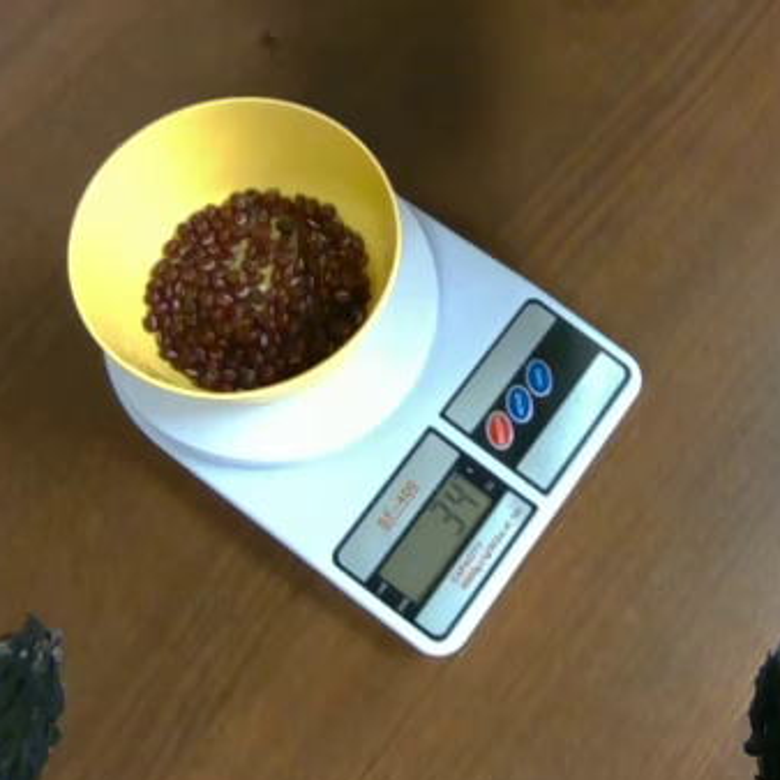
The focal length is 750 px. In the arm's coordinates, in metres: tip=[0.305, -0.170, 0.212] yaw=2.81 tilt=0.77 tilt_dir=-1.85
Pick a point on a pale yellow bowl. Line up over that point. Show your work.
Pale yellow bowl: pixel (229, 146)
Going straight down, the gripper lands at: (441, 664)
Error right in the picture ≈ -0.084 m
Error up in the picture ≈ 0.197 m
Picture right, in the arm's axes = (cos(yaw), sin(yaw)) = (cos(2.81), sin(2.81)) = (-0.946, 0.326)
Picture up, in the arm's axes = (-sin(yaw), cos(yaw)) = (-0.326, -0.946)
Move = error right * picture right + error up * picture up = -0.084 * (-0.946, 0.326) + 0.197 * (-0.326, -0.946) = (0.015, -0.214) m
New position = tip + move = (0.305, -0.170) + (0.015, -0.214) = (0.320, -0.384) m
Distance to move = sqrt(0.015^2 + (-0.214)^2) = 0.215 m
Lined up before the move (within 0.02 m)? 0.215 >= 0.02, so no
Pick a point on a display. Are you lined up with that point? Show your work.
Display: pixel (455, 508)
Going straight down, the gripper lands at: (441, 664)
Error right in the picture ≈ 0.006 m
Error up in the picture ≈ 0.061 m
Picture right, in the arm's axes = (cos(yaw), sin(yaw)) = (cos(2.81), sin(2.81)) = (-0.946, 0.326)
Picture up, in the arm's axes = (-sin(yaw), cos(yaw)) = (-0.326, -0.946)
Move = error right * picture right + error up * picture up = 0.006 * (-0.946, 0.326) + 0.061 * (-0.326, -0.946) = (-0.026, -0.056) m
New position = tip + move = (0.305, -0.170) + (-0.026, -0.056) = (0.279, -0.226) m
Distance to move = sqrt((-0.026)^2 + (-0.056)^2) = 0.062 m
Lined up (within 0.02 m)? 0.062 >= 0.02, so no
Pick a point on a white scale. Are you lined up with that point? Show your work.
White scale: pixel (405, 471)
Going straight down, the gripper lands at: (441, 664)
Error right in the picture ≈ -0.014 m
Error up in the picture ≈ 0.075 m
Picture right, in the arm's axes = (cos(yaw), sin(yaw)) = (cos(2.81), sin(2.81)) = (-0.946, 0.326)
Picture up, in the arm's axes = (-sin(yaw), cos(yaw)) = (-0.326, -0.946)
Move = error right * picture right + error up * picture up = -0.014 * (-0.946, 0.326) + 0.075 * (-0.326, -0.946) = (-0.011, -0.076) m
New position = tip + move = (0.305, -0.170) + (-0.011, -0.076) = (0.294, -0.246) m
Distance to move = sqrt((-0.011)^2 + (-0.076)^2) = 0.077 m
Lined up (within 0.02 m)? 0.077 >= 0.02, so no
